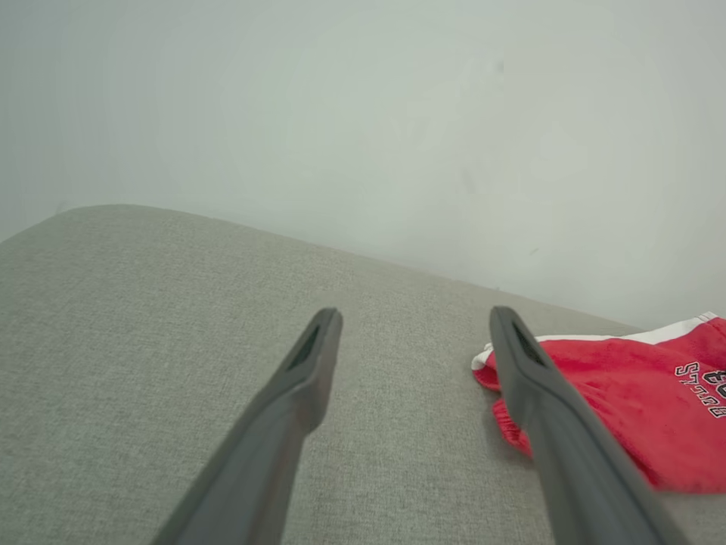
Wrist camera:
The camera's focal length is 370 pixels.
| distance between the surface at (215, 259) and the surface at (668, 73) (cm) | 64.7 |
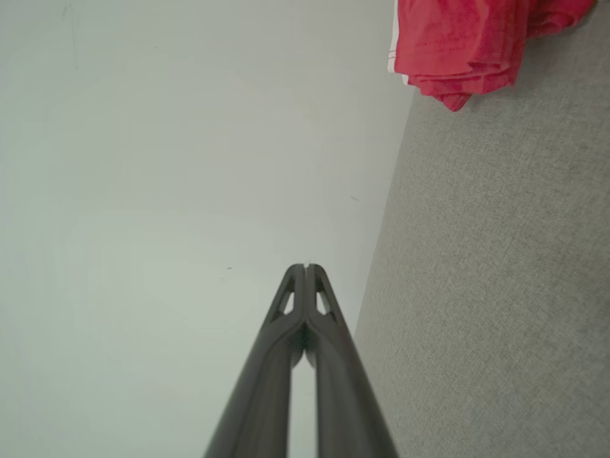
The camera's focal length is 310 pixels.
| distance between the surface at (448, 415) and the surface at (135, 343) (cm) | 53.9 |
